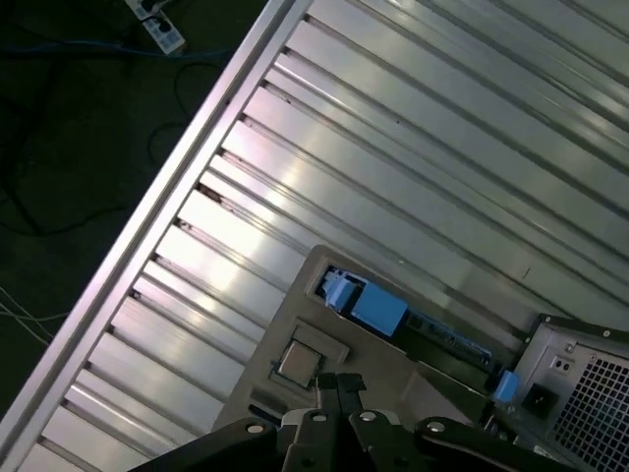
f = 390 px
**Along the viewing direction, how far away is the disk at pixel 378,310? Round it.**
Depth: 22 centimeters.

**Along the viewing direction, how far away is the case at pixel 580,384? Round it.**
Depth: 31 centimeters.

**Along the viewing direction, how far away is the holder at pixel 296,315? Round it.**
Depth: 37 centimeters.

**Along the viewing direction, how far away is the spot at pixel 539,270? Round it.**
Depth: 39 centimeters.

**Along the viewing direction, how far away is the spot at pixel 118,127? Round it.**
Depth: 120 centimeters.

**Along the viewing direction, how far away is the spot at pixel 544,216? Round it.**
Depth: 39 centimeters.

